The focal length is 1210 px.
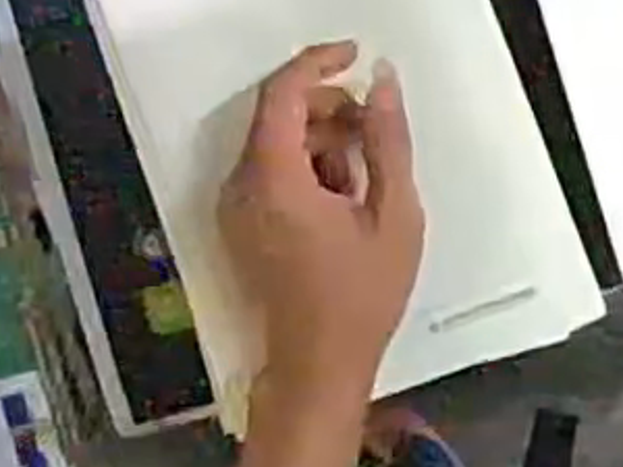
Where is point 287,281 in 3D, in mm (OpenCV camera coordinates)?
(-9, 19, 489)

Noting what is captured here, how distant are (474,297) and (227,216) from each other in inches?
4.51

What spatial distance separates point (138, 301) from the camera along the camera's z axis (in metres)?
0.69

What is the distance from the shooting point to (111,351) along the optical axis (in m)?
0.68

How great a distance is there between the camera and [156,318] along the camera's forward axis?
2.265 feet

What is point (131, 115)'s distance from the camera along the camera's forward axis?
55.3cm

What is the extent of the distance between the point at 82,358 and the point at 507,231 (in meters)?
0.26

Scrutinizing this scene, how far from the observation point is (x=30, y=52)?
0.68 m

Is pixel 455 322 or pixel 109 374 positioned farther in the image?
pixel 109 374

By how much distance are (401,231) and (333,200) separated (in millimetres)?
31

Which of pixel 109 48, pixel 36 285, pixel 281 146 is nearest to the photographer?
pixel 281 146

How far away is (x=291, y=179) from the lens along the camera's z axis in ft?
1.61

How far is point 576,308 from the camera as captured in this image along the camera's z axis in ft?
1.73

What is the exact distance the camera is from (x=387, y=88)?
509 millimetres

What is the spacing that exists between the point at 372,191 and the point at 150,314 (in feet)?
0.76

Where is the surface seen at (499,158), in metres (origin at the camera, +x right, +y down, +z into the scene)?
(0.084, -0.033, 0.535)

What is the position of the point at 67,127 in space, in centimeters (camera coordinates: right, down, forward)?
(-13.4, -5.9, 68.3)

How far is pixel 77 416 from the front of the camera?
0.65 metres

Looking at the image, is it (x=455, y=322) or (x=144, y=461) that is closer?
(x=455, y=322)

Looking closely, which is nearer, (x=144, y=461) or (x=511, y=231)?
(x=511, y=231)

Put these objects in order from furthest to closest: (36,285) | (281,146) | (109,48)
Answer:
(36,285)
(109,48)
(281,146)

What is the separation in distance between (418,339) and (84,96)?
0.872 feet

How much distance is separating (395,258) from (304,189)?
0.153 ft
